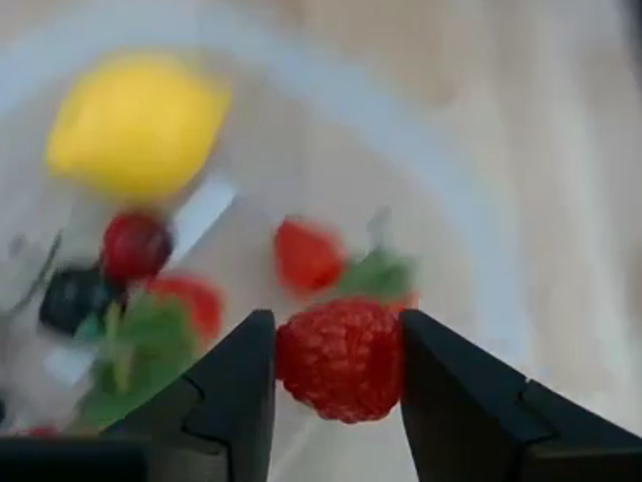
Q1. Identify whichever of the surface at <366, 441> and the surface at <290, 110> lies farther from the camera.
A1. surface at <290, 110>

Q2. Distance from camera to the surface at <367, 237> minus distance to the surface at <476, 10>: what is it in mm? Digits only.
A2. -58

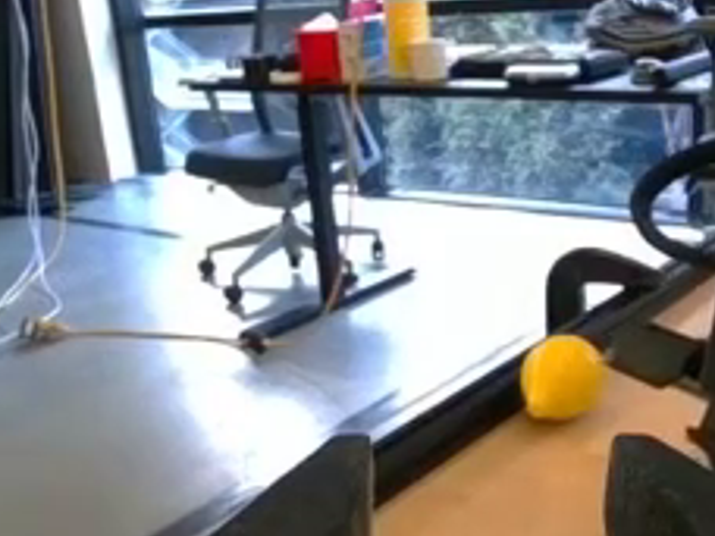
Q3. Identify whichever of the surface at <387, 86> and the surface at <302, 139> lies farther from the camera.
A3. surface at <302, 139>

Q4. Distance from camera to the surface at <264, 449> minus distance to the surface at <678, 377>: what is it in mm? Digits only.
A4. 1737

